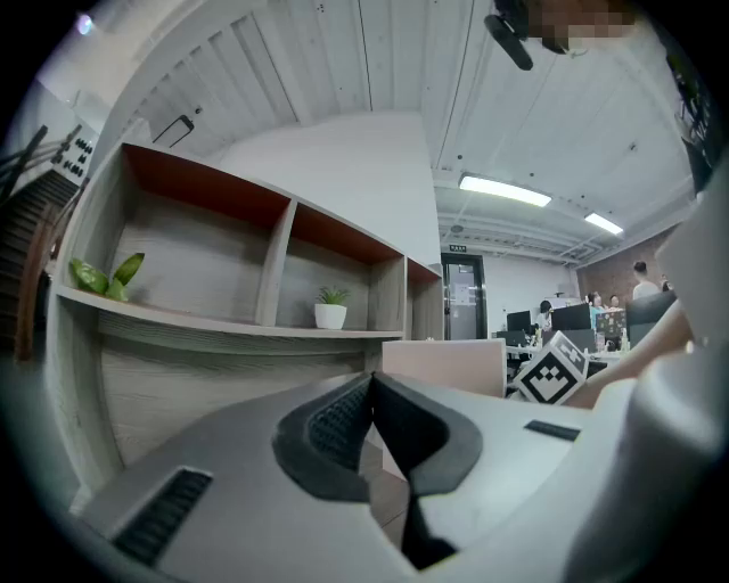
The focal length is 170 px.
Operator: How far does the camera sit from point (429, 284), in cm?
Robot: 66.1 cm.
Operator: Depth of point (231, 231) from the viewer, in cm?
Robot: 29.0 cm.
Operator: Along the viewing direction, how far away is point (261, 172), in cm?
Robot: 96.0 cm.
Operator: Distance of point (427, 183) from the lens, in cm?
Robot: 88.9 cm.
Operator: what depth is point (508, 212) at
In cm, please.
Robot: 214.1 cm.
Operator: Tell me how far into the scene point (260, 213) sits, measured from the camera. In cm, please.
Robot: 28.5 cm.
Operator: Estimate the camera's range to point (443, 155). In cm, please.
Robot: 155.7 cm.
